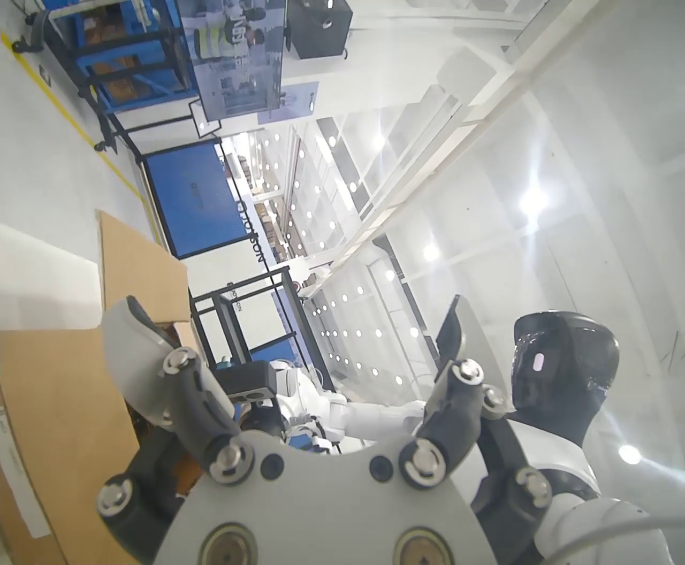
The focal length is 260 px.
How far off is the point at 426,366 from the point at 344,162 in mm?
4613

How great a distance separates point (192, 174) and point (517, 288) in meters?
5.14

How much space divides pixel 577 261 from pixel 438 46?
374.7 centimetres

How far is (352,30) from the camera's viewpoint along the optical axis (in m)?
3.11

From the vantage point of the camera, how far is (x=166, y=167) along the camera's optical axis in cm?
317.4

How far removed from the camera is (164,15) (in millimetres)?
1867

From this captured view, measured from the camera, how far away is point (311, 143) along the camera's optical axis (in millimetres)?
5098

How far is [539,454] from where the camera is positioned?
1.195ft

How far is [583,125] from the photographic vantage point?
10.870ft

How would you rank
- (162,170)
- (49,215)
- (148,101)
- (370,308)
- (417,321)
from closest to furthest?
(49,215), (148,101), (162,170), (417,321), (370,308)

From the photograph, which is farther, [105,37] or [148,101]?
[148,101]

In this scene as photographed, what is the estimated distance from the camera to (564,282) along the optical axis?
3.79m

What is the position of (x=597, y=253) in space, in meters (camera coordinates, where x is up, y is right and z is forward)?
(0.489, 3.918, 3.461)

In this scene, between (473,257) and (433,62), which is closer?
(433,62)

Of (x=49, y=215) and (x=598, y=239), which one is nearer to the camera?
(x=49, y=215)

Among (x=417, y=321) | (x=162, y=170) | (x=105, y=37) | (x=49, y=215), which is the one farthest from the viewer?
(x=417, y=321)

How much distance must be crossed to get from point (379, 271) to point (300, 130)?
3350mm

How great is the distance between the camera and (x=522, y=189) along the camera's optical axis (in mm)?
4036

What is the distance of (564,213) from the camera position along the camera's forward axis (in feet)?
12.10

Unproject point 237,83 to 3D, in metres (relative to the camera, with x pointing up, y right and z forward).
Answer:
(1.889, -0.835, 2.292)

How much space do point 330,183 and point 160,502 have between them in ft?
19.14

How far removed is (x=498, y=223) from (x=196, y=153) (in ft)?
15.37

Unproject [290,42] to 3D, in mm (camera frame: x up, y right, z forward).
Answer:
(2765, -416, 2743)
